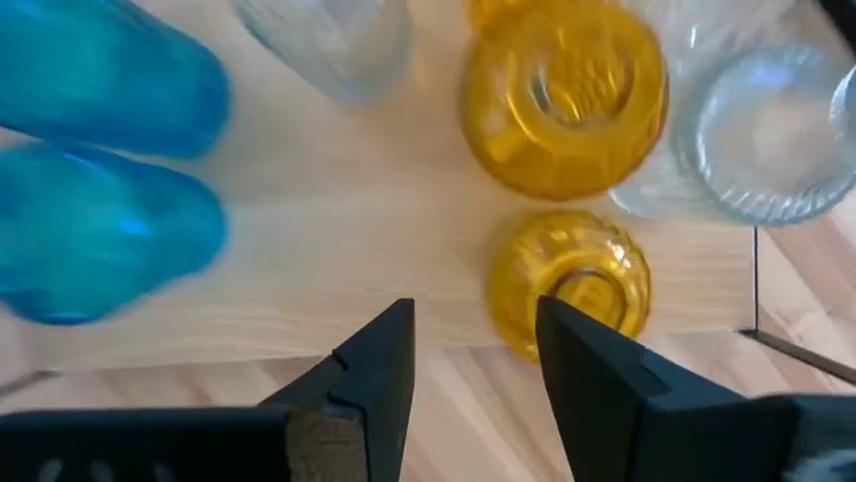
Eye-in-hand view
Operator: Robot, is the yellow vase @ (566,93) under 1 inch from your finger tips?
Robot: No
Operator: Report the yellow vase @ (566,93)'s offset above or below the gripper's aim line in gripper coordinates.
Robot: Up 2.0 inches
